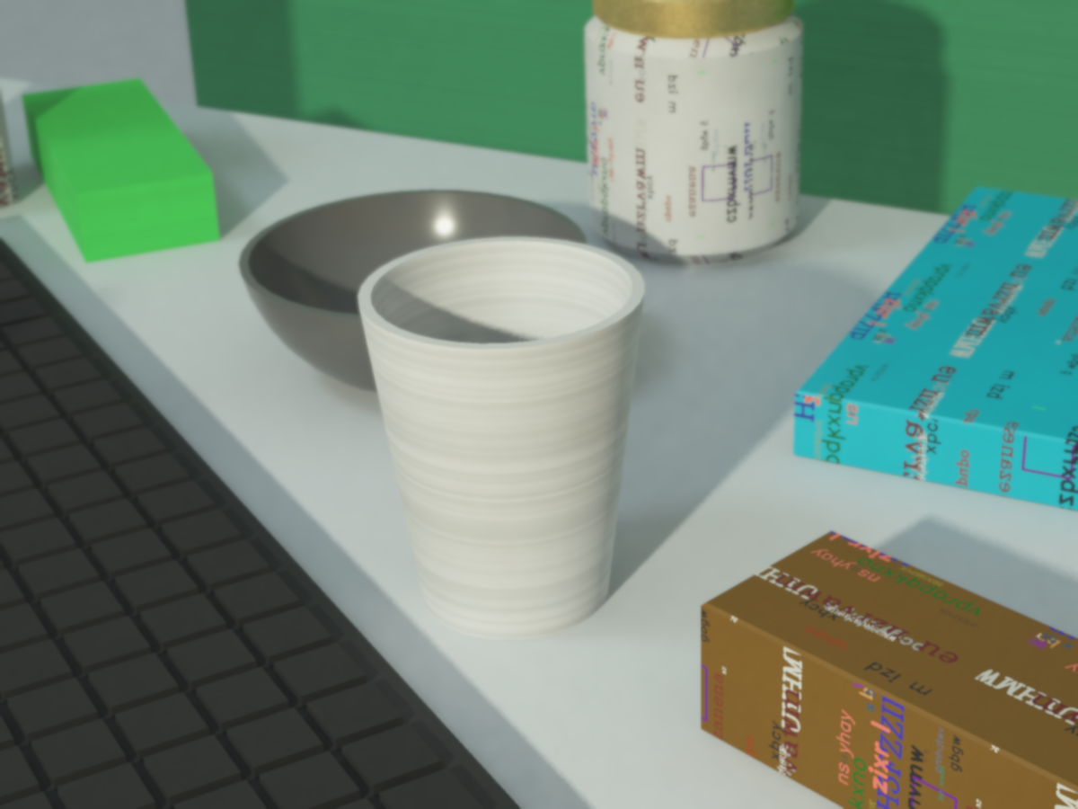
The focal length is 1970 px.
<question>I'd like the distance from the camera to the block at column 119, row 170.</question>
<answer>Roughly 73.6 centimeters.</answer>
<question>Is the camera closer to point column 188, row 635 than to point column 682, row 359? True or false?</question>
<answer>True.</answer>
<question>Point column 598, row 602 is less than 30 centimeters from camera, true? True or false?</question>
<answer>False.</answer>
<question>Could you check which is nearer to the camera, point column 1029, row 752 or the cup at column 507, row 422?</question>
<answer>Point column 1029, row 752.</answer>
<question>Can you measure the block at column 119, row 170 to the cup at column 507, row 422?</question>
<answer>Roughly 33.2 centimeters.</answer>
